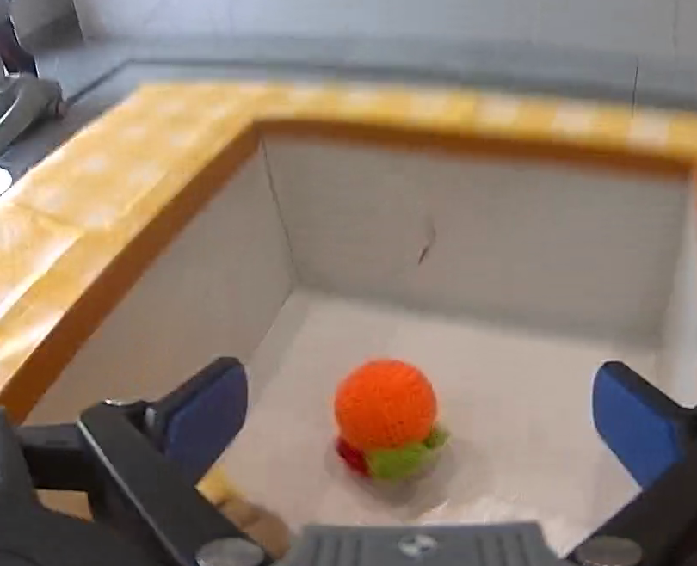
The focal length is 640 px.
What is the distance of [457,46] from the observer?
1529 millimetres

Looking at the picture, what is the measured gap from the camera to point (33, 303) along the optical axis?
37.2cm

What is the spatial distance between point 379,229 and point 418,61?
1.30 meters

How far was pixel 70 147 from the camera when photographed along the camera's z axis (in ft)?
1.76

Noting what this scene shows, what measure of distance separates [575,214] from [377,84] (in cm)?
124.6

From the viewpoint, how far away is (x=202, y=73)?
162.6cm

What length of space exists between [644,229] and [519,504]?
122 millimetres

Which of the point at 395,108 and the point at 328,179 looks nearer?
the point at 328,179

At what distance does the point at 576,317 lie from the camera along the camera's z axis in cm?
28.8

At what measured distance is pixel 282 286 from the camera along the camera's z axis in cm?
33.3

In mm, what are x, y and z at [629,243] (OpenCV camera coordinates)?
(117, -15, 252)

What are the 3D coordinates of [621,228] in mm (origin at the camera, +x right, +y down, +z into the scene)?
(112, -21, 249)

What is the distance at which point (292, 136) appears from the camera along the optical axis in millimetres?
287

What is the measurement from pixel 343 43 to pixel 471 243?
4.912ft

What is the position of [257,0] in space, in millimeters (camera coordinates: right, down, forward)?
(-273, -791, 1696)

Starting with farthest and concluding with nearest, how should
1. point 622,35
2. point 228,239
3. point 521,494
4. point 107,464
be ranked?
point 622,35 > point 228,239 > point 521,494 > point 107,464

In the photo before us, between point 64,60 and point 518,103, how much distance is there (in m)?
1.92

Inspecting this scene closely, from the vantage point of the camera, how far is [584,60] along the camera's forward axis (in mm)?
1393

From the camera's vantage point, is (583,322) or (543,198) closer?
(543,198)

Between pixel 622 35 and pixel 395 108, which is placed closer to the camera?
pixel 395 108

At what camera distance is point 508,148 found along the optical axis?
0.25 metres

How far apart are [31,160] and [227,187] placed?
53.44 inches

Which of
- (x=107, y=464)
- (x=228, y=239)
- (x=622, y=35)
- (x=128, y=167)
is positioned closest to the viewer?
(x=107, y=464)
